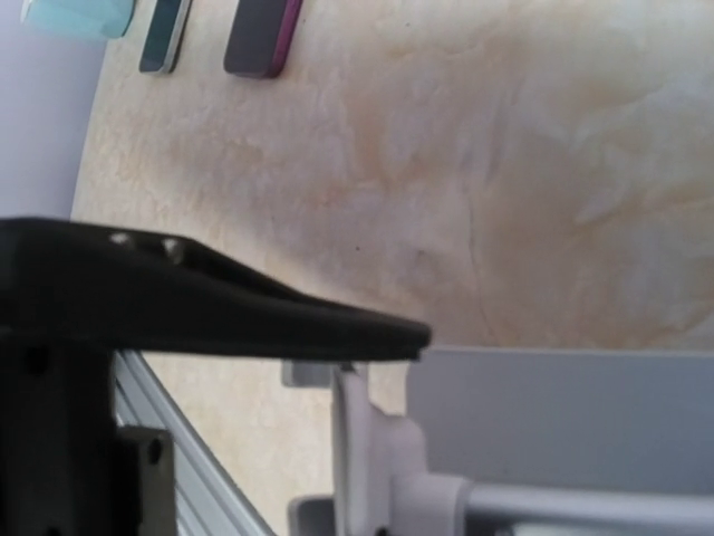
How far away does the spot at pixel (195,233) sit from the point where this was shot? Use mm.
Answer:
Approximately 387 millimeters
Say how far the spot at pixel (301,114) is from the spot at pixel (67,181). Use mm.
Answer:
Approximately 552 millimeters
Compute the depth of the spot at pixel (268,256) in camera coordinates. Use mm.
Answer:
Approximately 314 millimeters
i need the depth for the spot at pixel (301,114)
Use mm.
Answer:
Approximately 301 millimeters
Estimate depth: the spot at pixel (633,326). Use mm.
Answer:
Approximately 159 millimeters
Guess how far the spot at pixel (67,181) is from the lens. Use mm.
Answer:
Approximately 719 millimeters
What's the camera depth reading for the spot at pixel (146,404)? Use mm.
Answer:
Approximately 434 millimeters
